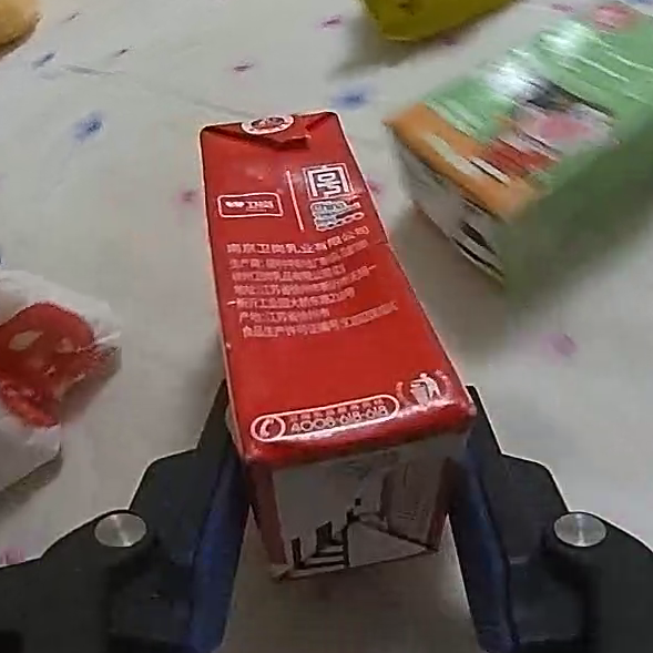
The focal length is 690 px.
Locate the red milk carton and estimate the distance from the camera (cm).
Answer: 317,286, 10.5 cm
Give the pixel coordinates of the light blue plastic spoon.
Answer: No light blue plastic spoon visible.
